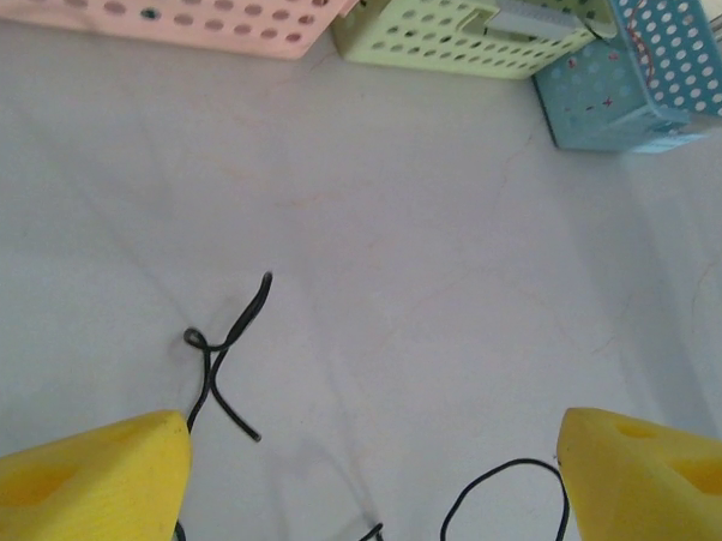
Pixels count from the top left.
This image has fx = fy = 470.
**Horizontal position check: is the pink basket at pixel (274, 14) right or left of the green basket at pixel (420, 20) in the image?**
left

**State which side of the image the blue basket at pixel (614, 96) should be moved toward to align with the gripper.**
left

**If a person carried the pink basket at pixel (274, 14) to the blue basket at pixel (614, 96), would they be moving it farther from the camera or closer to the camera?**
farther

